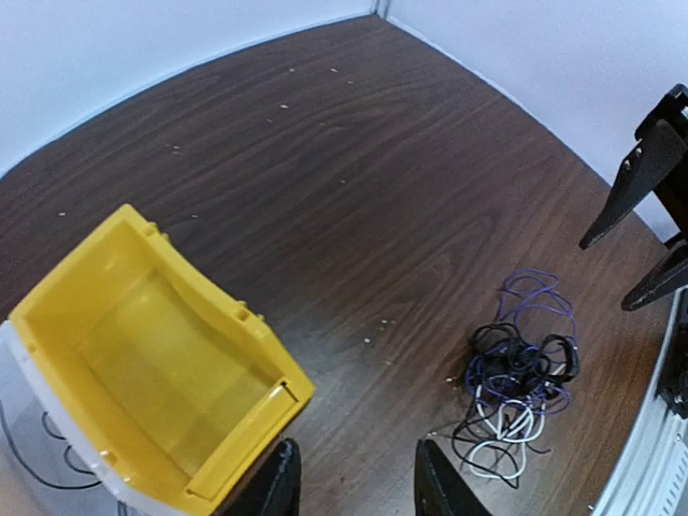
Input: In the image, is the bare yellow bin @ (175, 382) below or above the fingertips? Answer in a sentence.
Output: The bare yellow bin @ (175, 382) appears above the fingertips in the image.
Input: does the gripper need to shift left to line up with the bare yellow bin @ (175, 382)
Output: yes
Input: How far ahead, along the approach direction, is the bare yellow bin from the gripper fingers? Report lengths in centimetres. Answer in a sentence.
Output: The approach-axis offset between the TCP and the bare yellow bin is 11.8 cm.
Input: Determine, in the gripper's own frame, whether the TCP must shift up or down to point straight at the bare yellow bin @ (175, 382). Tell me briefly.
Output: Go down.
